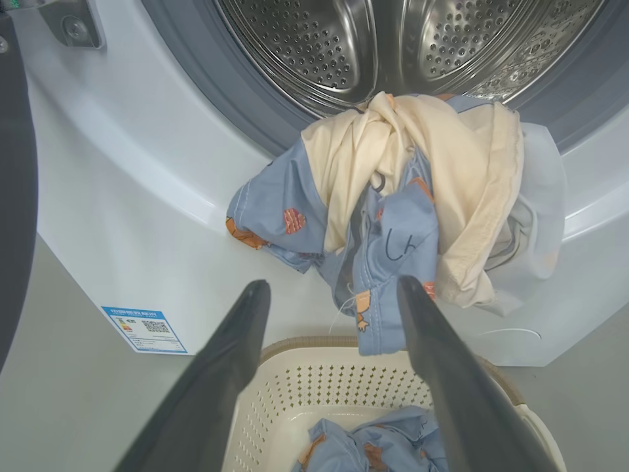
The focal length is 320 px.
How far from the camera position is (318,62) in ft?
1.769

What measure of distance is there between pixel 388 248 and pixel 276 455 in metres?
0.345

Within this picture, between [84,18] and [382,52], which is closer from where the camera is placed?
[84,18]

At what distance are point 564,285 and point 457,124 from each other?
21.5 centimetres

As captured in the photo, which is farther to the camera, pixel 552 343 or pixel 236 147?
pixel 552 343

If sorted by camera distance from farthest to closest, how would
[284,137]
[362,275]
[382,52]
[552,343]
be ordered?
1. [382,52]
2. [552,343]
3. [284,137]
4. [362,275]

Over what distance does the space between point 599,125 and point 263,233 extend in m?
0.247

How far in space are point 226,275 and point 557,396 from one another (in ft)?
1.554

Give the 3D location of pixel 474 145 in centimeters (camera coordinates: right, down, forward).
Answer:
(10.2, -5.8, 19.9)

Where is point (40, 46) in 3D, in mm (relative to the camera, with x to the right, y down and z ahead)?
(-158, -109, 186)

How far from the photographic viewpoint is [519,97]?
264 millimetres

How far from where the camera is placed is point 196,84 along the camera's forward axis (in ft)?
0.681

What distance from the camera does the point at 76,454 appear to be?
391mm

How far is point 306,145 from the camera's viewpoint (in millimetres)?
219

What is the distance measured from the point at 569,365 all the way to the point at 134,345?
609 millimetres

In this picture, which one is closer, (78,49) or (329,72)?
(78,49)

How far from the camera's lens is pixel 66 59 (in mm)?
199

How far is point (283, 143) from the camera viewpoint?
0.236m

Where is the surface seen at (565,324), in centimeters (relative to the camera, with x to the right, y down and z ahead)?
(29.0, 10.4, 35.0)

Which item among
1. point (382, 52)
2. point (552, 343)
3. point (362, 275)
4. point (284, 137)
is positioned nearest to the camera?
point (362, 275)

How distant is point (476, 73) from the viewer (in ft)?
1.642

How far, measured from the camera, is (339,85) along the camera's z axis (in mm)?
554

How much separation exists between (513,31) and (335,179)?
46.6 centimetres
